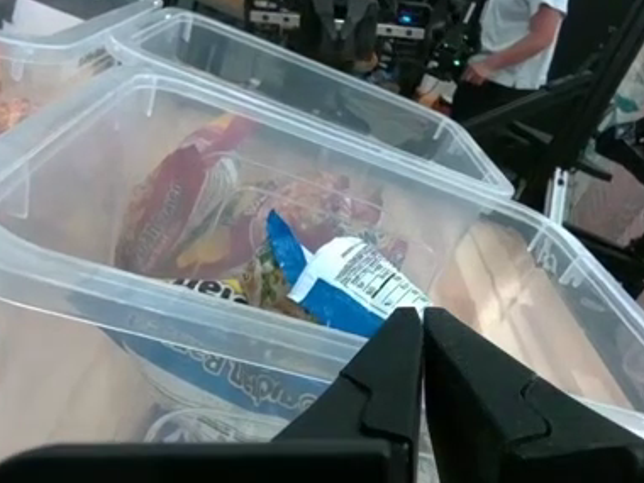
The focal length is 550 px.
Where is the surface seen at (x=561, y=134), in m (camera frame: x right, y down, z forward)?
(0.350, -0.156, 0.770)

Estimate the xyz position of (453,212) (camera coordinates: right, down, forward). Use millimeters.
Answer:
(79, -17, 325)

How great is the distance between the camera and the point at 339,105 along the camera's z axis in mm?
477

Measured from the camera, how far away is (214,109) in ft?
0.935

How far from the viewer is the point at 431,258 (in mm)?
344

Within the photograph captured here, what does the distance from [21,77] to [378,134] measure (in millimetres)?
304

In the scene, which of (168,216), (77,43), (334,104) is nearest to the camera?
(77,43)

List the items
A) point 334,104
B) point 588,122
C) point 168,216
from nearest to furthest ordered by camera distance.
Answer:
point 168,216 < point 334,104 < point 588,122

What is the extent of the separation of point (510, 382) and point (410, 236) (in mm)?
265

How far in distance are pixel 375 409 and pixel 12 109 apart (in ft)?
0.814

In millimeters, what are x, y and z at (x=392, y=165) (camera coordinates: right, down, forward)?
(40, -43, 304)

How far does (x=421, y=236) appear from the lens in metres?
0.334

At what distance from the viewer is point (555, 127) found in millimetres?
786

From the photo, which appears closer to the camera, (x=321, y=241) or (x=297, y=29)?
(x=321, y=241)

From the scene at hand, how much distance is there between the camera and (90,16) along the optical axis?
463mm

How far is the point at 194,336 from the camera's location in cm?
14.9

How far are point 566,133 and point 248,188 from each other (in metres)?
0.619

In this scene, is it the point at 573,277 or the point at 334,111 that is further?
the point at 334,111

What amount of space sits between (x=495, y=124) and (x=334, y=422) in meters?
0.767

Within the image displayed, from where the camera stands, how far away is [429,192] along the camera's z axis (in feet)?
1.035

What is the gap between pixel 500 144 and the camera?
0.836m

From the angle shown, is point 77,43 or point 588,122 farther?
point 588,122

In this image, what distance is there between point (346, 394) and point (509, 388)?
0.068ft
